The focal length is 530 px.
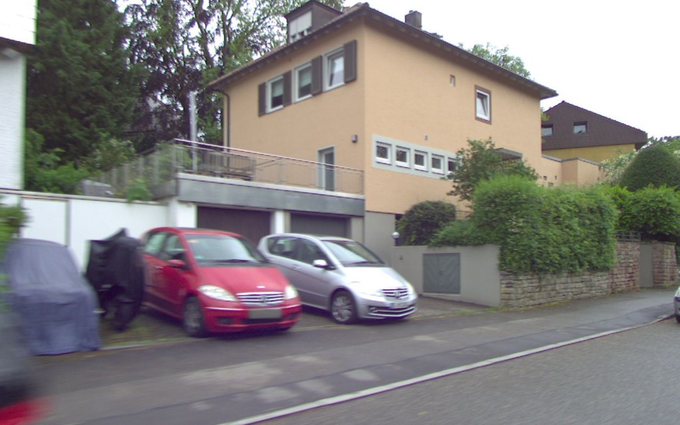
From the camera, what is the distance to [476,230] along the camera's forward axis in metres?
14.2

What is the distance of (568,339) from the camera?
869 centimetres

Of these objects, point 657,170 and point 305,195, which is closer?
point 305,195

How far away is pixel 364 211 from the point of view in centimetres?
1707

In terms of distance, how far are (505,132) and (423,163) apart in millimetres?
5600

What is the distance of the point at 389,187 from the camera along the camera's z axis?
1801cm

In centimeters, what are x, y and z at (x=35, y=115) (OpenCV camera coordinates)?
(-1310, -402, 2230)

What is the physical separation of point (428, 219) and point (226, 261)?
8.46 m

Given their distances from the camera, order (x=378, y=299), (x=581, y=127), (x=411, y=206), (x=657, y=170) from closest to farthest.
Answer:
(x=378, y=299)
(x=411, y=206)
(x=657, y=170)
(x=581, y=127)

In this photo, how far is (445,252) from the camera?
15.1 meters

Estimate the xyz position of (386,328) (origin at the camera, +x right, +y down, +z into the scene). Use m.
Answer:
(0.79, 1.91, 9.05)

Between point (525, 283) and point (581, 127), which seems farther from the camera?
point (581, 127)

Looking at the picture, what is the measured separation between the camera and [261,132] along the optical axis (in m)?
21.6

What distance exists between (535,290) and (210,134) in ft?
101

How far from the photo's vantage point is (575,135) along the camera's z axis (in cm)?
4356

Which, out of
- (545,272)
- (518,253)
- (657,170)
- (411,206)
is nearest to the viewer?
(518,253)

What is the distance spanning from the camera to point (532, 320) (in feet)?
35.0

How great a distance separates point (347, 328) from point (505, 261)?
6170mm

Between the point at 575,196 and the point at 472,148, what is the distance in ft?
12.9

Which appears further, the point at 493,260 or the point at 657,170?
the point at 657,170

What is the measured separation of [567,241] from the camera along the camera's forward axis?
49.6 ft

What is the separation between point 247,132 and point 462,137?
8.68m

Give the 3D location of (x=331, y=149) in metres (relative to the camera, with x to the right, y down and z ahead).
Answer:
(-0.32, -2.11, 18.89)
